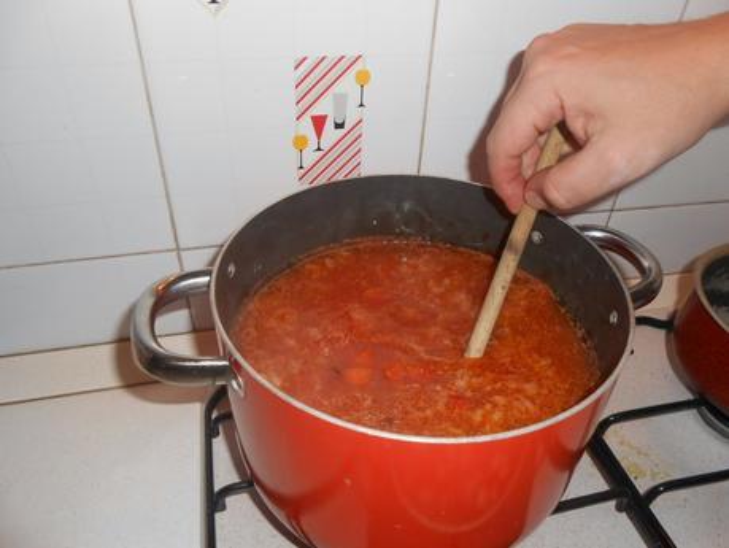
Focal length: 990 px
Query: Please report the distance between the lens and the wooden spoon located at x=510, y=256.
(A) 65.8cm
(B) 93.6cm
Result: (A)
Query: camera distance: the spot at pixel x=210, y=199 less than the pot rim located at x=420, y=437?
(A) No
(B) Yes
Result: (A)
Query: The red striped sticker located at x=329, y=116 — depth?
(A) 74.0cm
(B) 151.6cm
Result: (A)
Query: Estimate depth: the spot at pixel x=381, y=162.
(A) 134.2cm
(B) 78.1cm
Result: (B)
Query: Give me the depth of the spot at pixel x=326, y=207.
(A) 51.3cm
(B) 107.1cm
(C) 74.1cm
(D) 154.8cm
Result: (C)
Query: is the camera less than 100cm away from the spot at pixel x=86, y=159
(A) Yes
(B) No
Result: (A)
